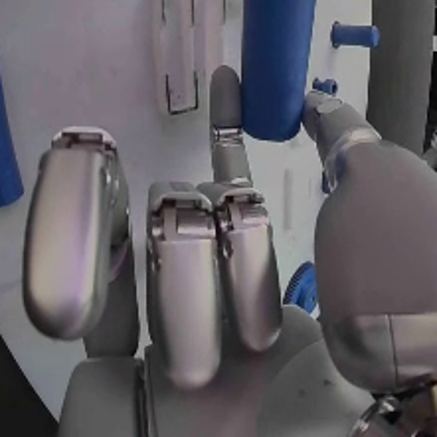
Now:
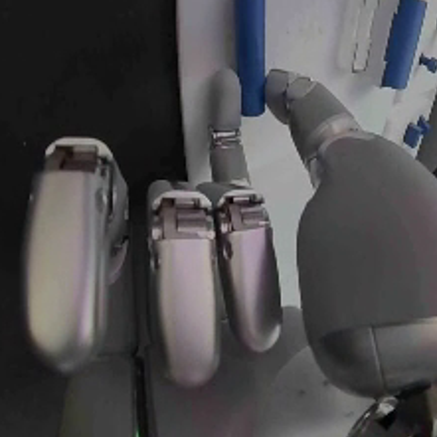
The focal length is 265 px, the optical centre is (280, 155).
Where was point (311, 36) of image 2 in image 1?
[99, 80]
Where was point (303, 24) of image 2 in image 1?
[82, 68]
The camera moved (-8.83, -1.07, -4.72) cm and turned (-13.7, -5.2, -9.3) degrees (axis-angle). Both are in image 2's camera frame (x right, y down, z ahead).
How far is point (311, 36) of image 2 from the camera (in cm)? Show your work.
Same point in image 1: (99, 80)
Lens distortion: too large to triangulate
Depth by eye ≈ 15.1 cm
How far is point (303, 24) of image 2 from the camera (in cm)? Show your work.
Same point in image 1: (82, 68)
Lens distortion: too large to triangulate
Depth by eye ≈ 14.4 cm
